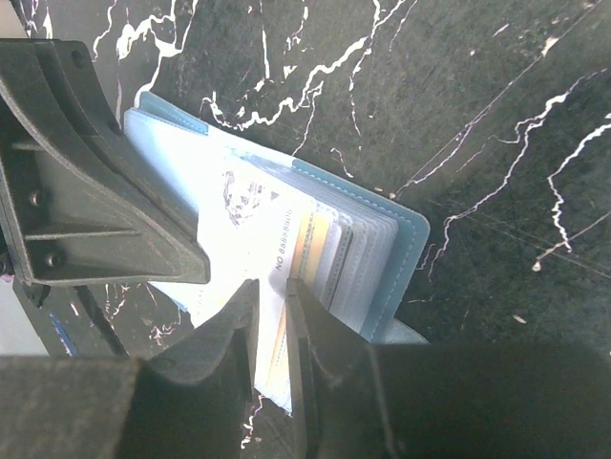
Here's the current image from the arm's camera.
Is the yellow-edged card at column 307, row 244 further left than the gripper is?
Answer:
no
How far in the gripper's pointing direction does the yellow-edged card at column 307, row 244 lie beyond the fingertips, in centimetres?
Answer:
0.9
How far away along the pointing direction is the pale credit card at column 255, row 219 from the gripper fingertips, in centimetres?
Answer:
2.5
Give the horizontal offset in the image from the fingertips to the pale credit card at column 255, row 219. I need it in centimetres.
Answer:
0.7 to the left
